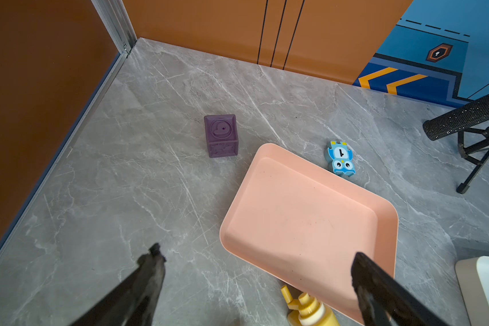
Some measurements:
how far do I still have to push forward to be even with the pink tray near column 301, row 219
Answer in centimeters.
19.6 cm
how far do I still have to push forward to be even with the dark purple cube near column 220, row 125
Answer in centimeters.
26.3 cm
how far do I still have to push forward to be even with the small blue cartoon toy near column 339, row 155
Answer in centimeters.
28.6 cm
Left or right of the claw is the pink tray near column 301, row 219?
Right
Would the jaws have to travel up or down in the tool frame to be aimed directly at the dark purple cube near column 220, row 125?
Down
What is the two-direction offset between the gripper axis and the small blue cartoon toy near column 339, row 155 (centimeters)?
Right: 16.1 cm, down: 9.1 cm
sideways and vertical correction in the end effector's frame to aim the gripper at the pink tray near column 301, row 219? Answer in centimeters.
Right: 7.3 cm, down: 16.6 cm
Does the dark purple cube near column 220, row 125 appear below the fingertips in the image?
No
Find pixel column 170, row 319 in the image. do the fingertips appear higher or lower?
Higher
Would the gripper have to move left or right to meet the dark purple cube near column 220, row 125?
Left
